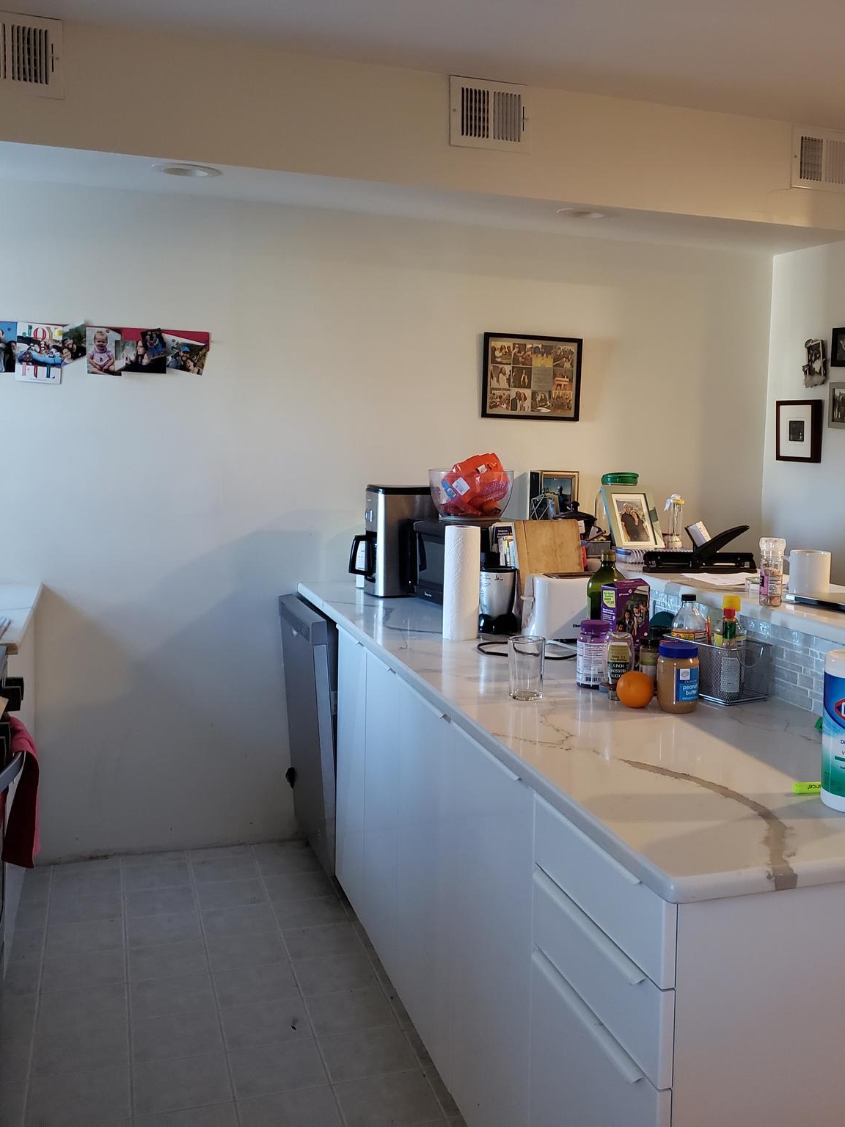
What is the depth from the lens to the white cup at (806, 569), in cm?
236.4
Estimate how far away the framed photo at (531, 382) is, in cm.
405.2
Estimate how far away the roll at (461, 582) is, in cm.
281.2
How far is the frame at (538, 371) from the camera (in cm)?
405.2
